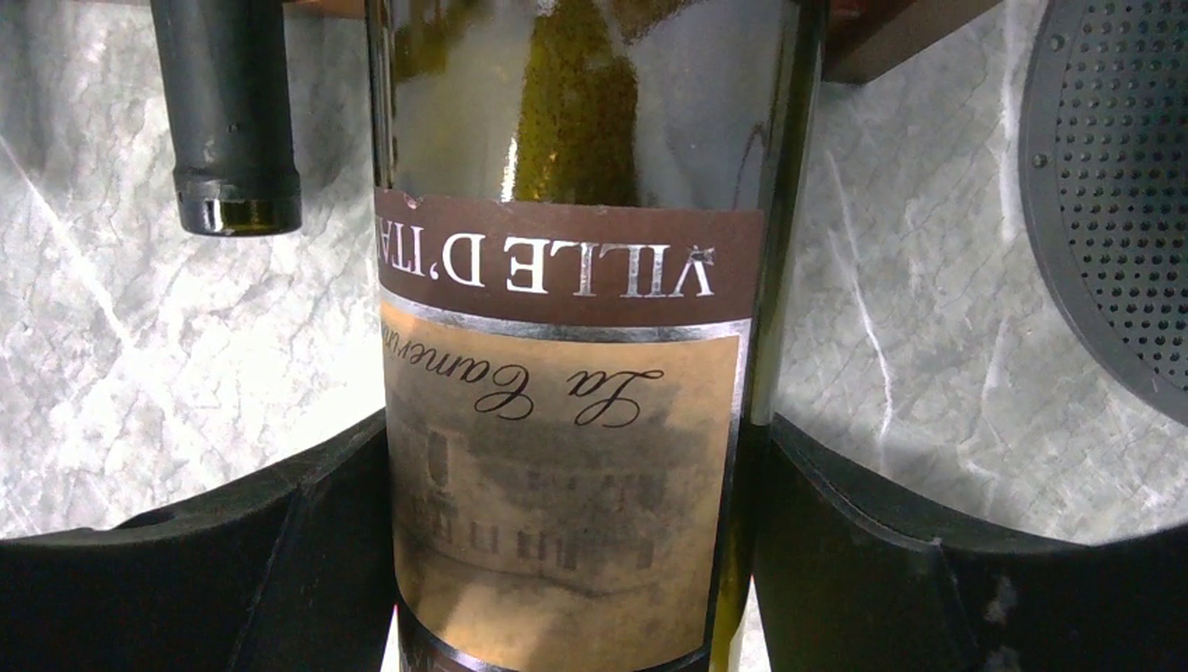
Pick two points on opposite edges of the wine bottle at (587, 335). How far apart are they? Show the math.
True span: about 5.9 cm
Edges: (383, 335), (779, 335)
Span in the image = 779 - 383 = 396 px
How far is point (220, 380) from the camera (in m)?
0.206
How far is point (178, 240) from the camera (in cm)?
19.7
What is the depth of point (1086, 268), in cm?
16.9
